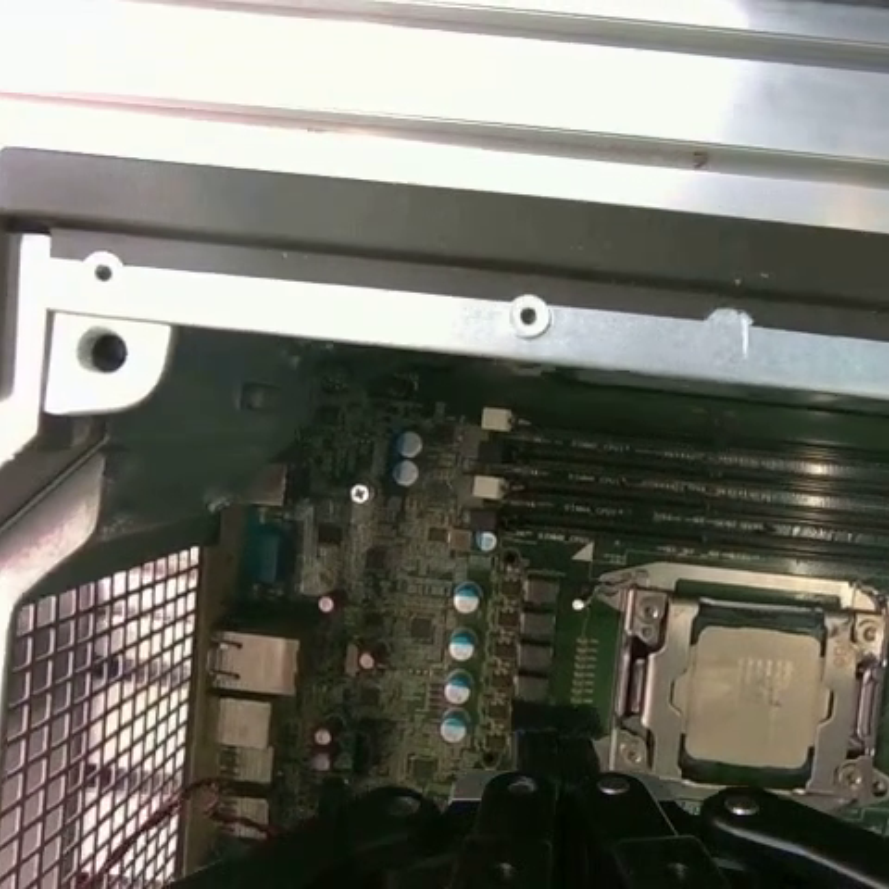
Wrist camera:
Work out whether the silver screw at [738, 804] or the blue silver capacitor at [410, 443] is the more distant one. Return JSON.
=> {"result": "blue silver capacitor"}
